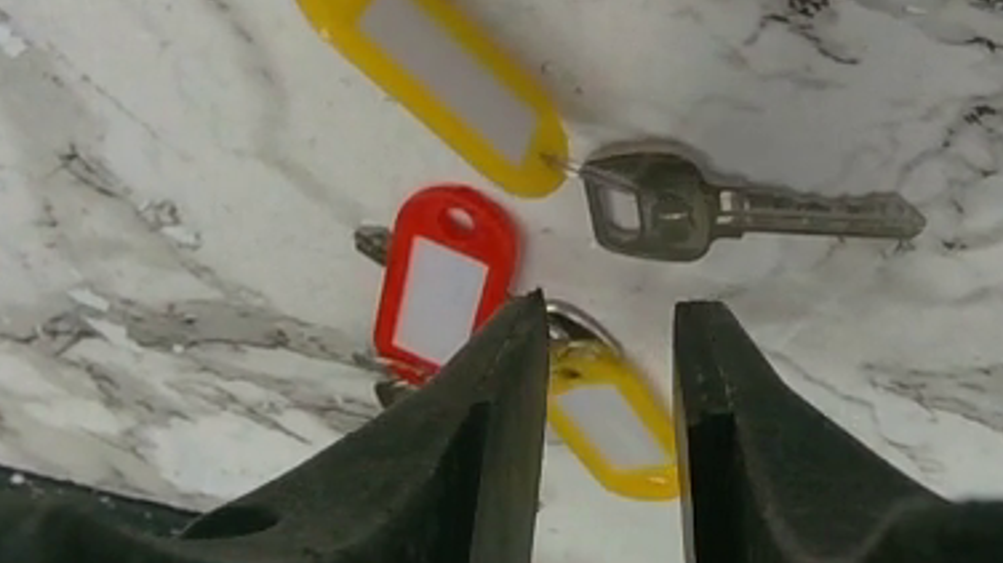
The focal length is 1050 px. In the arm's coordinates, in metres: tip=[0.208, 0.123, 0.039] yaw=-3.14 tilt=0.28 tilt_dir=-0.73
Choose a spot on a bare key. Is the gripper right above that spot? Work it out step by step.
Bare key: at (740, 201)
Spot straight below the gripper: (648, 193)
Offset right in the picture ≈ 0.015 m
Offset up in the picture ≈ 0.001 m
Picture right, in the arm's axes = (cos(yaw), sin(yaw)) = (cos(-3.14), sin(-3.14)) = (-1.000, -0.002)
Picture up, in the arm's axes = (-sin(yaw), cos(yaw)) = (0.002, -1.000)
Move = offset right × picture right + offset up × picture up = 0.015 × (-1.000, -0.002) + 0.001 × (0.002, -1.000) = (-0.015, -0.001) m
Target = tip + move = (0.208, 0.123) + (-0.015, -0.001) = (0.193, 0.122) m
Distance to move = √((-0.015)² + (-0.001)²) = 0.015 m
Lined up (within 0.02 m)? 0.015 < 0.02, so yes
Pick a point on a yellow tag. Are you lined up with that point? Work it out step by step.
Yellow tag: at (425, 60)
Spot straight below the gripper: (648, 193)
Offset right in the picture ≈ -0.028 m
Offset up in the picture ≈ 0.031 m
Picture right, in the arm's axes = (cos(yaw), sin(yaw)) = (cos(-3.14), sin(-3.14)) = (-1.000, -0.002)
Picture up, in the arm's axes = (-sin(yaw), cos(yaw)) = (0.002, -1.000)
Move = offset right × picture right + offset up × picture up = -0.028 × (-1.000, -0.002) + 0.031 × (0.002, -1.000) = (0.028, -0.031) m
Target = tip + move = (0.208, 0.123) + (0.028, -0.031) = (0.236, 0.092) m
Distance to move = √(0.028² + (-0.031)²) = 0.042 m
Lined up (within 0.02 m)? 0.042 ≥ 0.02, so no
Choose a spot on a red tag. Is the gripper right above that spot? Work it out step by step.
Red tag: at (441, 276)
Spot straight below the gripper: (648, 193)
Offset right in the picture ≈ -0.036 m
Offset up in the picture ≈ -0.022 m
Picture right, in the arm's axes = (cos(yaw), sin(yaw)) = (cos(-3.14), sin(-3.14)) = (-1.000, -0.002)
Picture up, in the arm's axes = (-sin(yaw), cos(yaw)) = (0.002, -1.000)
Move = offset right × picture right + offset up × picture up = -0.036 × (-1.000, -0.002) + (-0.022) × (0.002, -1.000) = (0.036, 0.022) m
Target = tip + move = (0.208, 0.123) + (0.036, 0.022) = (0.244, 0.145) m
Distance to move = √(0.036² + 0.022²) = 0.042 m
Lined up (within 0.02 m)? 0.042 ≥ 0.02, so no
